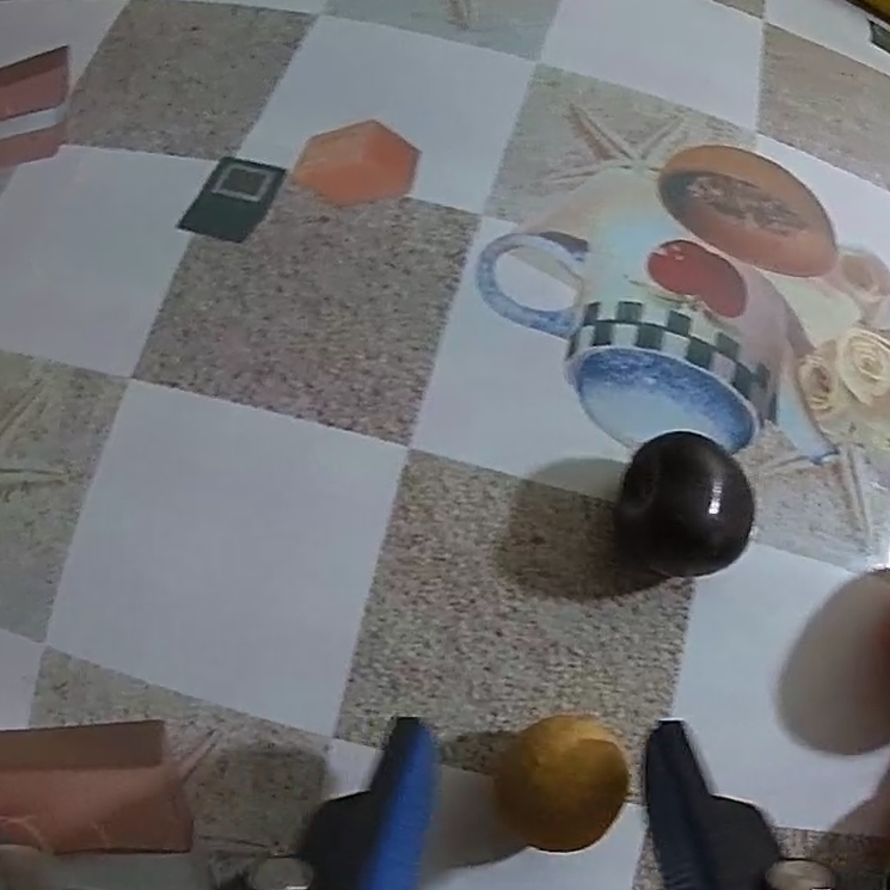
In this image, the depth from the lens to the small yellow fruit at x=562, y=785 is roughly 12.3 centimeters.
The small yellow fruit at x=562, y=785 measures 2.3 centimeters across.
